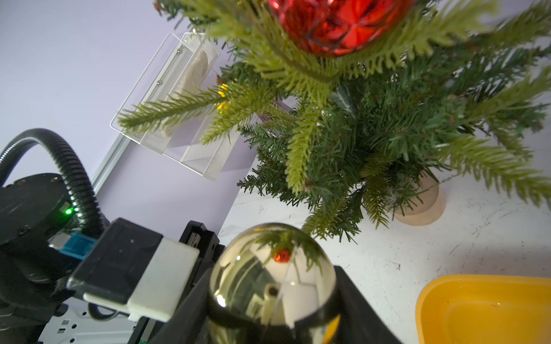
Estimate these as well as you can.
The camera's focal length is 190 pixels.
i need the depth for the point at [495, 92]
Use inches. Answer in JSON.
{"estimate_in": 4.6}
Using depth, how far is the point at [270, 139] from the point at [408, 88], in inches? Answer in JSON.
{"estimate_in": 5.6}
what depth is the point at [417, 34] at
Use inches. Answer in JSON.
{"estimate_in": 2.6}
